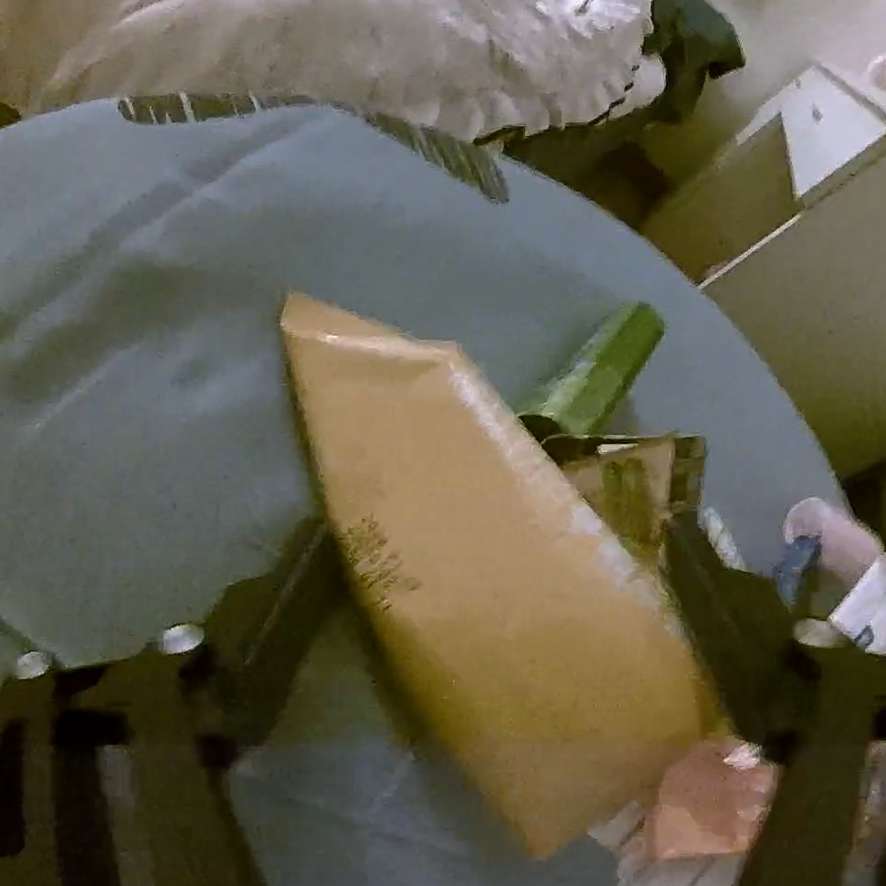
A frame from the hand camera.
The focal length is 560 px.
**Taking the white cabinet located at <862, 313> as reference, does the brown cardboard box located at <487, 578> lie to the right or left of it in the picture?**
left

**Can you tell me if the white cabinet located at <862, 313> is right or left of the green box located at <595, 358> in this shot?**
right

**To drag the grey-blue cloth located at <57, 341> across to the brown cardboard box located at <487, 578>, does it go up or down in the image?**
down

